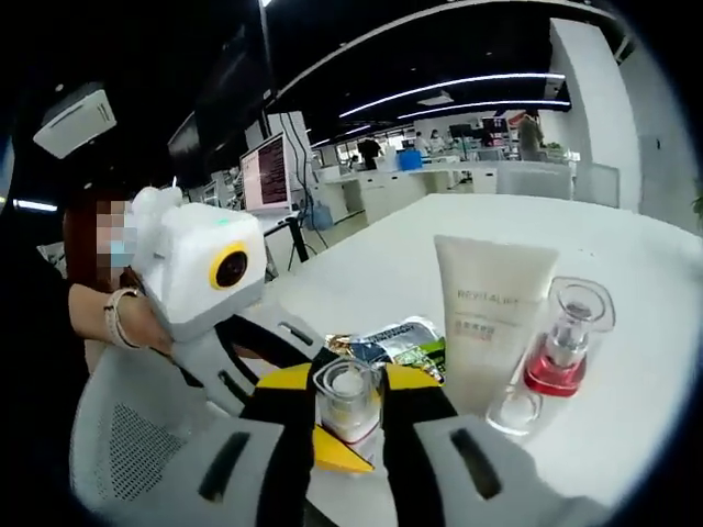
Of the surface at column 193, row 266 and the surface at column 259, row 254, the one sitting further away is the surface at column 259, row 254.
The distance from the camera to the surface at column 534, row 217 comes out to 0.551 m.
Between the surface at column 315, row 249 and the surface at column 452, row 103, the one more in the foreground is the surface at column 315, row 249.
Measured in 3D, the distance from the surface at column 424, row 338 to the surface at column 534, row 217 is 0.606 m.
